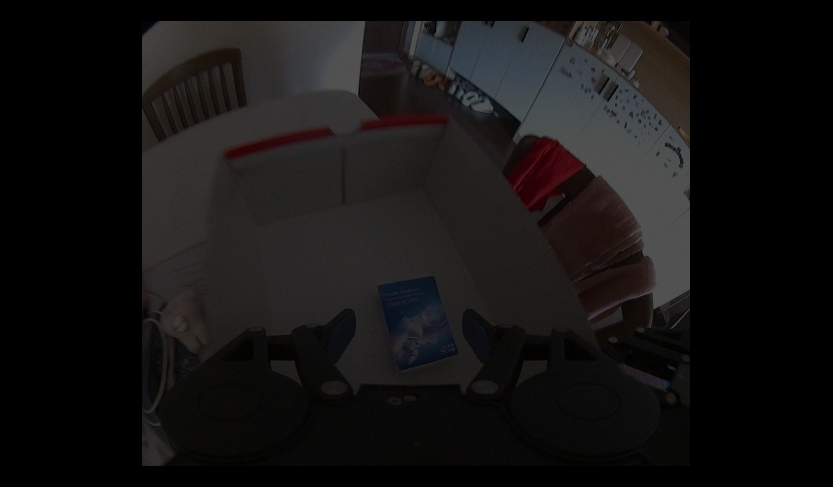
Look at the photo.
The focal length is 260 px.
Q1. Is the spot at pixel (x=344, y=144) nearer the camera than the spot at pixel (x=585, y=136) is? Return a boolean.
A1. true

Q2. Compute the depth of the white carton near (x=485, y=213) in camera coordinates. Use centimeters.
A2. roughly 21.7 cm

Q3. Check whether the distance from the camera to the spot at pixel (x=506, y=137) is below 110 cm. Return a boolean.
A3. false

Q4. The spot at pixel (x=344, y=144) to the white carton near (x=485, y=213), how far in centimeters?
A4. roughly 14.0 cm

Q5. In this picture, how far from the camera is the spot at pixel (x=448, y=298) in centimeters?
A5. roughly 23.9 cm

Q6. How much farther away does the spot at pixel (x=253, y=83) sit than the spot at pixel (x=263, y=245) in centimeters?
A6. roughly 46.5 cm

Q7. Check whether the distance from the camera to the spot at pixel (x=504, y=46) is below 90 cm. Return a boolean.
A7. false

